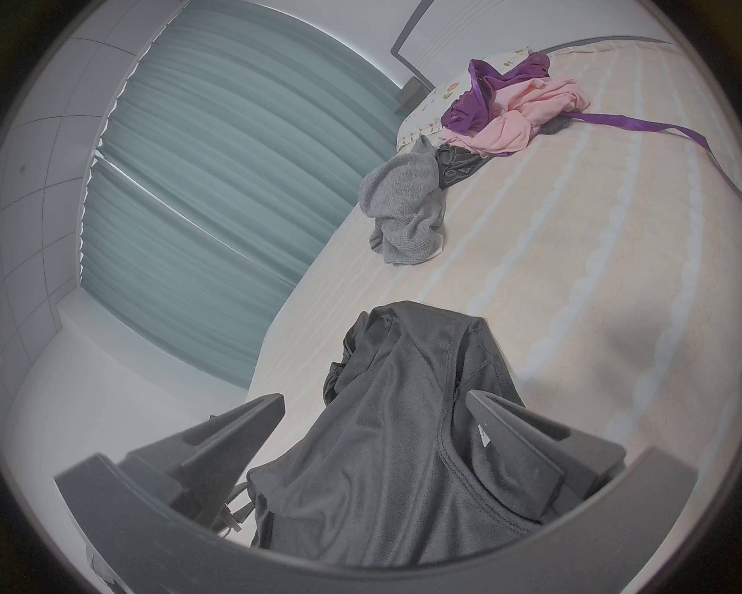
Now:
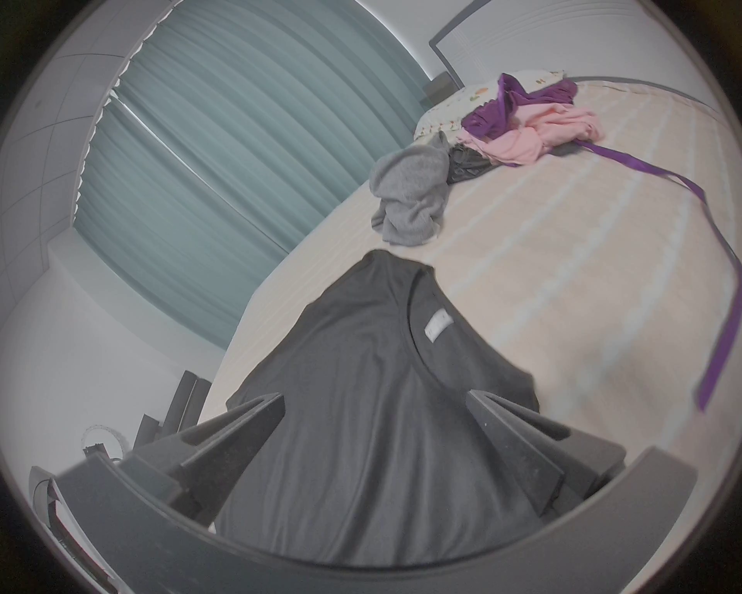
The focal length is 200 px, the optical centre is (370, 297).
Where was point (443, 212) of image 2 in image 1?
[443, 220]
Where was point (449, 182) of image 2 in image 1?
[442, 187]
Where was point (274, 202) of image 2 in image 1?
[272, 238]
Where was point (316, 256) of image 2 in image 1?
[321, 286]
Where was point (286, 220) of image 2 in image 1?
[287, 253]
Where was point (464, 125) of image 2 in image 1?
[445, 124]
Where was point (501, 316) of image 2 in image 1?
[535, 333]
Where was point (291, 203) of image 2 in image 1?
[290, 237]
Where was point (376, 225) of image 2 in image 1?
[375, 246]
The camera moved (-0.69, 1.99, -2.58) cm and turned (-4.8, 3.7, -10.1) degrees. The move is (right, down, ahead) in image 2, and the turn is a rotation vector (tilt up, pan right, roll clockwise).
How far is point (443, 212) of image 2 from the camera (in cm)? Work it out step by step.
Match in image 1: (443, 220)
Lens distortion: small
Corrected for the turn = (443, 220) rotated by (4.8, -3.7, 10.1) degrees = (445, 216)
Shift in y = 216 − 212 = 4 px, too small to triangulate
Estimated depth ≈ 32.6 cm
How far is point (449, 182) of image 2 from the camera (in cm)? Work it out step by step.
Match in image 1: (442, 187)
Lens distortion: too large to triangulate
Estimated depth ≈ 36.5 cm
